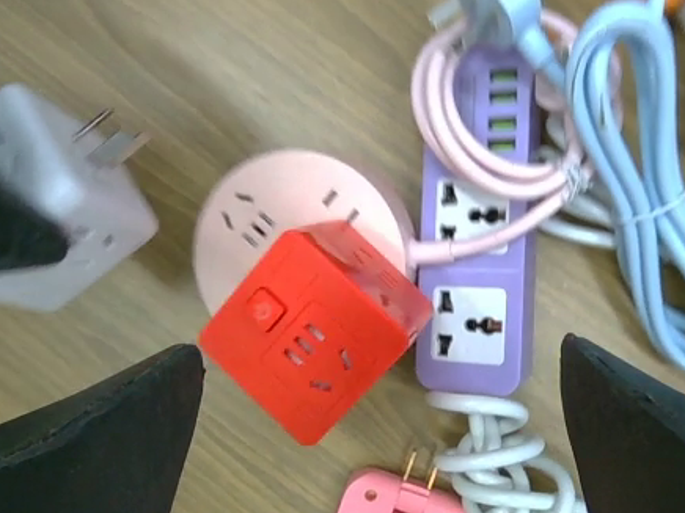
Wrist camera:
Q1. If a robot sorting these two by position mixed up its rule and ordered them right-to-left instead of left-to-right, which comes first, the red cube adapter seen at column 322, row 317 or the white cube plug adapter seen at column 54, row 159?
A1. the red cube adapter

Q2. Suppose the red cube adapter seen at column 322, row 317 gets towed away from the white cube plug adapter seen at column 54, row 159. Which side of the red cube adapter seen at column 322, row 317 is at the back, right or left?
A2. left

